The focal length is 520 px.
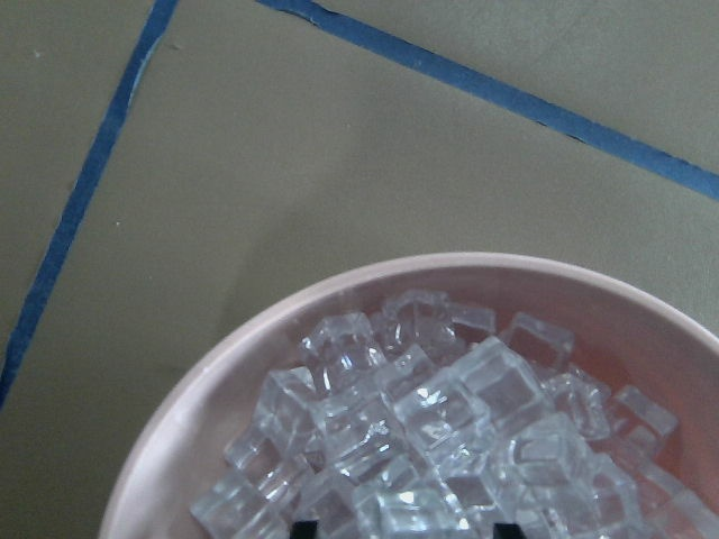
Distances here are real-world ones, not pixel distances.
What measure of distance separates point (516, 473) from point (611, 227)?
12.4cm

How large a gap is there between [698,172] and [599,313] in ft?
0.397

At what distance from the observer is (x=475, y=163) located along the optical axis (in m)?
0.231

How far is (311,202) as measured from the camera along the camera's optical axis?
23.3 cm

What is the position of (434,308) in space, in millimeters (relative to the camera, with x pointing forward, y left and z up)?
(184, -26, -14)

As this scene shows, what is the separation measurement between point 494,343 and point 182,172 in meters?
0.156

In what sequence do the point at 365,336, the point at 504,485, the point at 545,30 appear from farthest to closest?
1. the point at 545,30
2. the point at 365,336
3. the point at 504,485

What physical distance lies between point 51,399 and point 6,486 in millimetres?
47

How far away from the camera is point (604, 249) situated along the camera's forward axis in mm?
230

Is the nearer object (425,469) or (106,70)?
(425,469)

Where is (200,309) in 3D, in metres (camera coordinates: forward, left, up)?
(0.236, 0.073, -0.019)

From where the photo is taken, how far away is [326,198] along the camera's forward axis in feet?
0.765

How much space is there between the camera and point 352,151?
232 mm

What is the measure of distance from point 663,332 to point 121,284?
0.214 m

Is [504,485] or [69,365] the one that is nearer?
[504,485]

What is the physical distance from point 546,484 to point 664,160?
15.3 centimetres

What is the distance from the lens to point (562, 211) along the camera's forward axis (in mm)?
230

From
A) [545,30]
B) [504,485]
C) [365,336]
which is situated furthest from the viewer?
[545,30]

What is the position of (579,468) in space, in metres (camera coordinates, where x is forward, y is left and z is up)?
(0.161, -0.068, -0.062)

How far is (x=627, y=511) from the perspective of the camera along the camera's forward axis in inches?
6.54

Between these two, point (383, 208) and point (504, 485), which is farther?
point (383, 208)

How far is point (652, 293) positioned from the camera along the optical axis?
0.753 ft

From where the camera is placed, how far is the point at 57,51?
23.6cm
